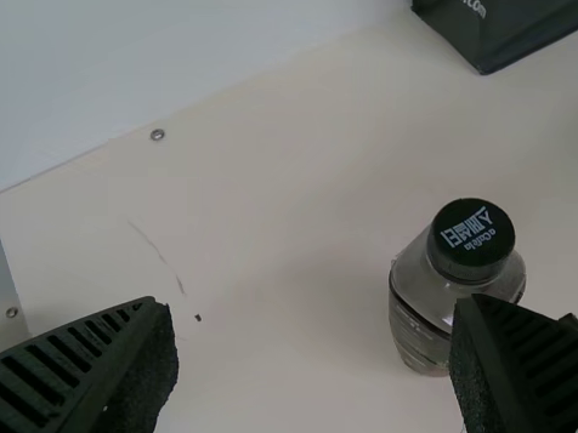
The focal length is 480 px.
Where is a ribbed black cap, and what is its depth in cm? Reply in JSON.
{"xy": [470, 244], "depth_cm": 21.6}
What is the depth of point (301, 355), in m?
0.37
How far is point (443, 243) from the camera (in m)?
0.22
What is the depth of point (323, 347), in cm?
37.2
